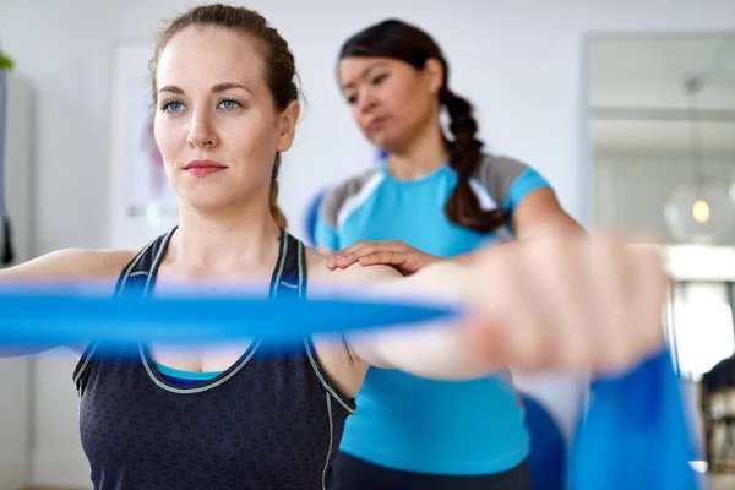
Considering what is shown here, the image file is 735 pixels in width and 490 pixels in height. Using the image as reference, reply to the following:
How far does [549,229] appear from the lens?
1437 mm

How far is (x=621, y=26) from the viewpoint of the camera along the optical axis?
3592mm

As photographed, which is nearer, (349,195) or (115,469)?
(115,469)

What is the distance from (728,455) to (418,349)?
3367 millimetres

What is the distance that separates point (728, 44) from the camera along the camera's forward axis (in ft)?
11.5

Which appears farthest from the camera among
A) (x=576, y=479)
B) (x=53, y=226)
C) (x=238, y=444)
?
(x=53, y=226)

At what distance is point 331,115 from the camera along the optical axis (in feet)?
12.3

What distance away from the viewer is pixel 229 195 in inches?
44.3

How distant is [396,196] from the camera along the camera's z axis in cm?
166

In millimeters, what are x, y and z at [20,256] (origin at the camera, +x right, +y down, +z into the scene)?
(-1946, 65, 3904)

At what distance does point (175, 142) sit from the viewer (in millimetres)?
1116

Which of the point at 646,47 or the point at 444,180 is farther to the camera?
the point at 646,47

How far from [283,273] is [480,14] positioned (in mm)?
2956

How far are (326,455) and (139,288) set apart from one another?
1.30 feet

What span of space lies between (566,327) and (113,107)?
3951mm

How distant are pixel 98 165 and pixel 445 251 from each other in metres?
3.00

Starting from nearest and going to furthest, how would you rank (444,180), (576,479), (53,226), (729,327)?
(576,479), (444,180), (729,327), (53,226)

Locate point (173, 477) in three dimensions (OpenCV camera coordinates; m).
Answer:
(-0.29, 0.34, 1.03)

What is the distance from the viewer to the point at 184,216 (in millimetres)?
1187

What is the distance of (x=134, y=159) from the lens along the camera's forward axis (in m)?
3.93

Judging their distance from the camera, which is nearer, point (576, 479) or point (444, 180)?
point (576, 479)

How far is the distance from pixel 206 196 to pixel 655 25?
3.20 m

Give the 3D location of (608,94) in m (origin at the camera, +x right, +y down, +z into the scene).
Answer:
(1.22, -0.76, 3.52)
